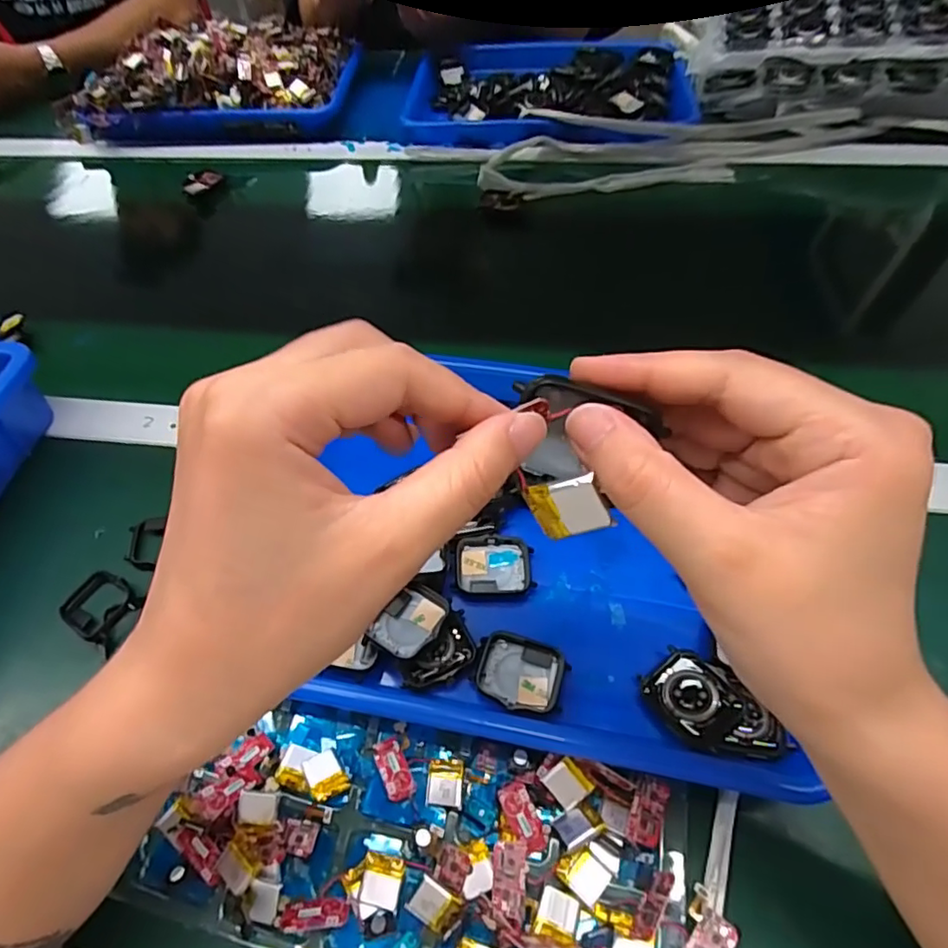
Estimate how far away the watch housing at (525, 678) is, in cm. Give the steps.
Endpoints: (476, 663), (562, 685)
True size ~ 4.6 cm
Size in pixels = sqrt((562 - 476)**2 + (685 - 663)**2) = 89 px
Focal length ~ 590 px
Depth = focal length * true size / size in pixels = 590 * 4.6 / 89 = 30.5 cm
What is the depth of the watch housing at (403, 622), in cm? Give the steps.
Endpoints: (434, 592), (386, 651)
True size ~ 4.1 cm
Size in pixels = sqrt((434 - 386)**2 + (651 - 592)**2) = 76 px
Depth = focal length * true size / size in pixels = 590 * 4.1 / 76 = 31.8 cm
